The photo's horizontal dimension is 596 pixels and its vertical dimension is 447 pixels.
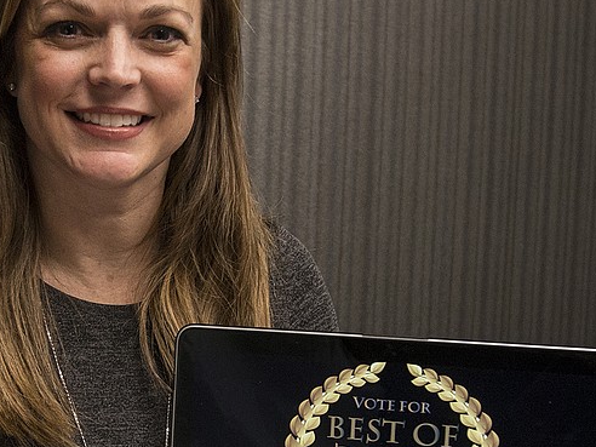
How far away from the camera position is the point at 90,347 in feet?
4.25

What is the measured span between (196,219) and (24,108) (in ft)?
0.76

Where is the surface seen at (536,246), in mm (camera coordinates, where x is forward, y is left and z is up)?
(2942, -544, -57)

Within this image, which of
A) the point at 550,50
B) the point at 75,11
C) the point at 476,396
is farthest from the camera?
the point at 550,50

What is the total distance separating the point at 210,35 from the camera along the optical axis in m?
1.44

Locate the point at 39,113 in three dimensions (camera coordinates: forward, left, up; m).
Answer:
(1.30, 0.27, 0.12)

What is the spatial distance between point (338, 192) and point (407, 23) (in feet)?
1.28

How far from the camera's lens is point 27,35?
1314 mm

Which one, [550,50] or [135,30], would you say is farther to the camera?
[550,50]

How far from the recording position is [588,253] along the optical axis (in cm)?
305

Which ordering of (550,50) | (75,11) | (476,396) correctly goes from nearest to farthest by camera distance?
(476,396), (75,11), (550,50)

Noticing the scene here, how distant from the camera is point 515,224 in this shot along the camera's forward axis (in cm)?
289

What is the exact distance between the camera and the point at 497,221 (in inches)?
113

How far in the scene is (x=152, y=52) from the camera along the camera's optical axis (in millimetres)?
1323

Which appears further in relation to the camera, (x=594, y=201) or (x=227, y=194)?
(x=594, y=201)

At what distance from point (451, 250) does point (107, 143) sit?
158cm

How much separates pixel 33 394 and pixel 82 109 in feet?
1.01

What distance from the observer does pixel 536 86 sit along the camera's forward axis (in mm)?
2914

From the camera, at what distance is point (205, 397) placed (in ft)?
3.35

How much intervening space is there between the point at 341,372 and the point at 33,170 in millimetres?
539

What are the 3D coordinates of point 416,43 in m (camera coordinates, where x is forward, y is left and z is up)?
(2.68, -0.24, 0.37)

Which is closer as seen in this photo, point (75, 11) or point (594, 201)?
point (75, 11)

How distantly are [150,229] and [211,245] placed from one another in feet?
0.24
